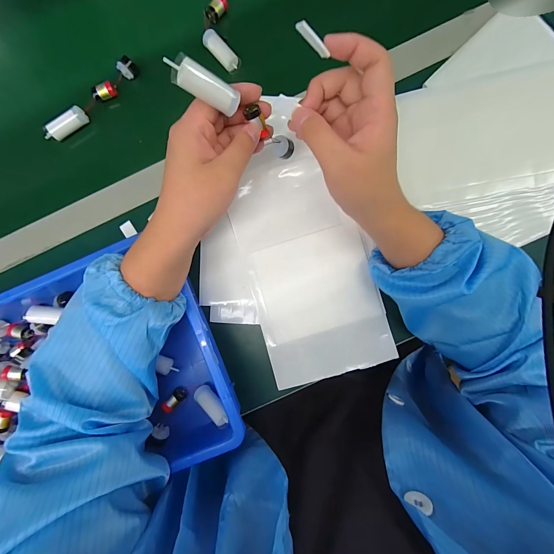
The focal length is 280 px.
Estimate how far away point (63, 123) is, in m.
0.355
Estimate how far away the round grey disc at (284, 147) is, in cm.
29.8
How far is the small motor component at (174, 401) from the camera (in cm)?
33.6
